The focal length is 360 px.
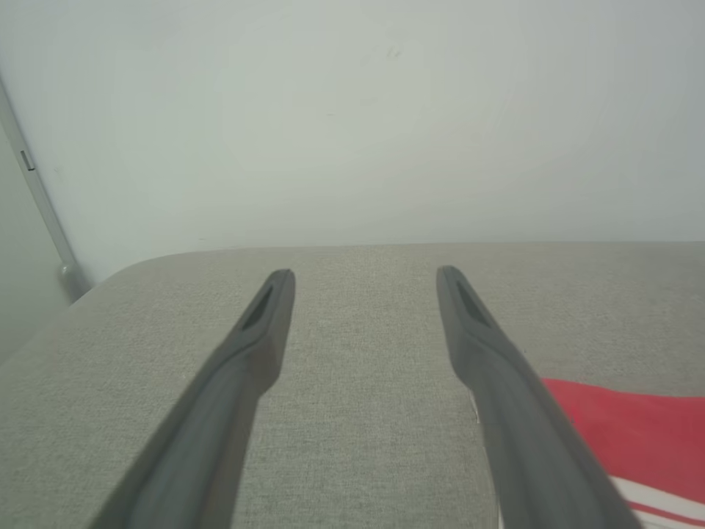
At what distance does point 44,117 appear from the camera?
63.2cm

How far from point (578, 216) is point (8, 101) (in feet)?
3.42

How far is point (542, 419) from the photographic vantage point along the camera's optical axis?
5.9 cm

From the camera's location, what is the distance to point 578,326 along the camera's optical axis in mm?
319

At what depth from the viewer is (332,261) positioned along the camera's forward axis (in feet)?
1.56

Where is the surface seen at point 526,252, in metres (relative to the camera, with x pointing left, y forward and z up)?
(-0.234, 0.466, 0.016)

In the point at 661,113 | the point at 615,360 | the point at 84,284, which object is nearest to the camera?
the point at 615,360

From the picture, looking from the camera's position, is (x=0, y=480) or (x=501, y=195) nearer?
(x=0, y=480)

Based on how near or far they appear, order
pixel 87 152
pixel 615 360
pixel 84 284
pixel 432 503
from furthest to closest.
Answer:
pixel 84 284, pixel 87 152, pixel 615 360, pixel 432 503

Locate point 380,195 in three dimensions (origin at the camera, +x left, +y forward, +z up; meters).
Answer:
(-0.053, 0.670, 0.129)

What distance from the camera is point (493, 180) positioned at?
64.4 centimetres

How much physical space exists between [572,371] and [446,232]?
44.8 cm

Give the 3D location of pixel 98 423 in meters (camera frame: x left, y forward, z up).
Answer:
(0.184, 0.272, -0.115)

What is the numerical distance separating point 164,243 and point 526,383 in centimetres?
80.1

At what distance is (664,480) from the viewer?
192 mm

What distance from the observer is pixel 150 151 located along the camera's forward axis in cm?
65.5

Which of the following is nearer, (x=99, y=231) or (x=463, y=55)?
(x=463, y=55)

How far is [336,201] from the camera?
2.236 feet

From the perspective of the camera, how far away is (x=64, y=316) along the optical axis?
1.366 ft

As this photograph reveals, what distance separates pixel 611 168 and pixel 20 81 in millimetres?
1044

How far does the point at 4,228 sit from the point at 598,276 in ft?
3.00

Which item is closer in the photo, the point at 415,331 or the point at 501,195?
the point at 415,331

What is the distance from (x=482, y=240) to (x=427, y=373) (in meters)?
0.48
